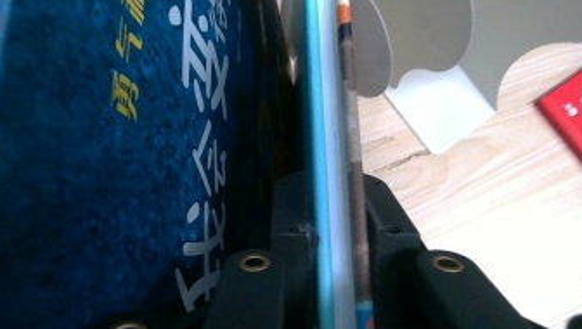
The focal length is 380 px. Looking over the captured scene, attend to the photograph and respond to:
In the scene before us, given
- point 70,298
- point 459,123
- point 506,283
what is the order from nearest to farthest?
point 70,298, point 506,283, point 459,123

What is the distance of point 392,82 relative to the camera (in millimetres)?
354

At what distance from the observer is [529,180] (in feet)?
1.169

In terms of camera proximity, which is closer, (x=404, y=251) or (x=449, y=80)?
(x=404, y=251)

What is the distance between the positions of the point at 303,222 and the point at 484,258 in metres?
0.310

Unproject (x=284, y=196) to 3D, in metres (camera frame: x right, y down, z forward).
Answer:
(-0.002, 0.008, 0.097)

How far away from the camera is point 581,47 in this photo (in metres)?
0.404

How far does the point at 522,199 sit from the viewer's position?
0.350m

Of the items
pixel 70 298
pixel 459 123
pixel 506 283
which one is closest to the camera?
pixel 70 298

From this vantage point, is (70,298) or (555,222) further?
(555,222)

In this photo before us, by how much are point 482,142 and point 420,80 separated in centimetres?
8.6

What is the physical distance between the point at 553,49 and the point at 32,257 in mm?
488

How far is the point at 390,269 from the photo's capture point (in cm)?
7.8

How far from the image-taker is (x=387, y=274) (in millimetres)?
78

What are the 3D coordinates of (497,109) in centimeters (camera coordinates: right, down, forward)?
(20.7, -5.4, 37.4)

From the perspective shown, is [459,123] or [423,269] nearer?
[423,269]

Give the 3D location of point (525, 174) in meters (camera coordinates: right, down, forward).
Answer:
(0.226, 0.009, 0.358)

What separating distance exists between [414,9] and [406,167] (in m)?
0.137

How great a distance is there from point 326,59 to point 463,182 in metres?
0.308

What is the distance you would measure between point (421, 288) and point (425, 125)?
0.318 m

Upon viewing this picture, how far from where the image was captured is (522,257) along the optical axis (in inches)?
13.22

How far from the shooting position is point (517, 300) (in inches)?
12.78

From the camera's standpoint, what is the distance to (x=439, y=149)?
0.356m
